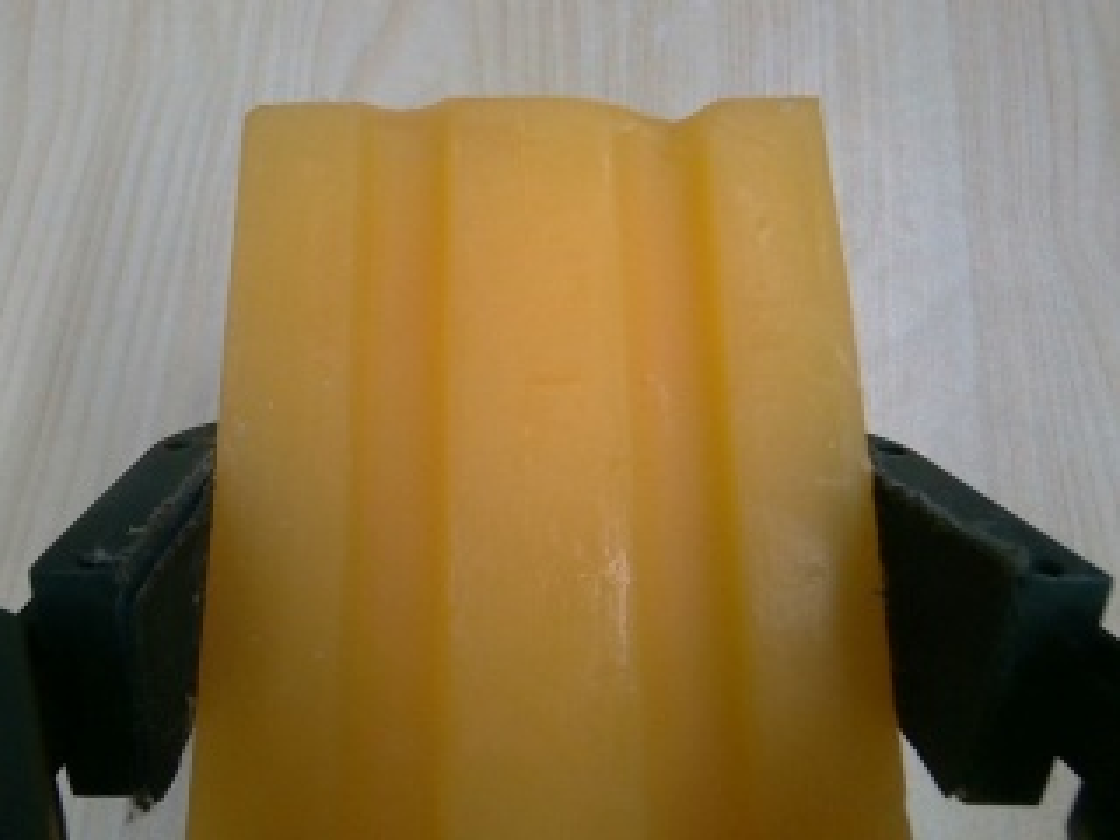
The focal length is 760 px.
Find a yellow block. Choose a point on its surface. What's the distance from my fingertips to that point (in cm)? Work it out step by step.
Where the fingertips would meet: pixel (520, 470), depth ≈ 11.4 cm
Yellow block: pixel (544, 642), depth ≈ 6.8 cm
Forward = object depth - fingertip depth = 6.8 - 11.4 = -4.6 cm
Right of the fingertips ≈ -0.2 cm
Down from the fingertips ≈ 1.2 cm
Straight-line distance = sqrt(forward^2 + right^2 + down^2) = sqrt((-4.6)^2 + (-0.2)^2 + 1.2^2) = 4.8 cm
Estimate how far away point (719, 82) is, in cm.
19.1
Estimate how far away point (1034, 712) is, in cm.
6.5
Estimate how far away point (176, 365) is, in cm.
17.9
